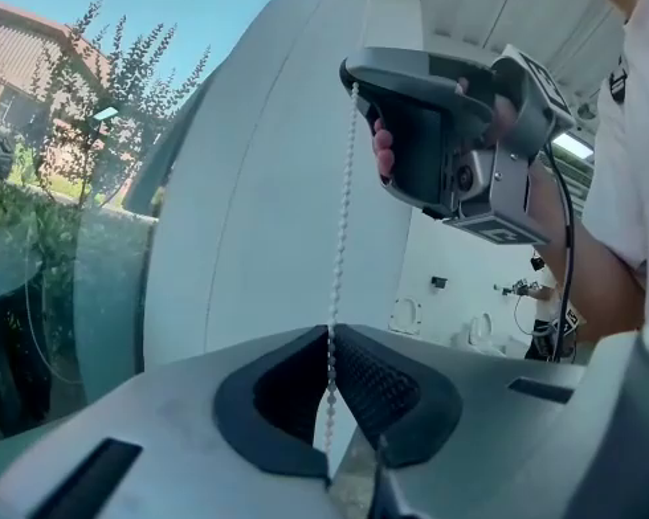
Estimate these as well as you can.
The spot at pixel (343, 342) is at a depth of 98 mm.
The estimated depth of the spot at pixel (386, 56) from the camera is 83 mm.
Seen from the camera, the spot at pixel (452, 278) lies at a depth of 2324 mm.
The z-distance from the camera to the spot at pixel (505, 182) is 86 mm.
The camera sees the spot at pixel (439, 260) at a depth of 2377 mm.
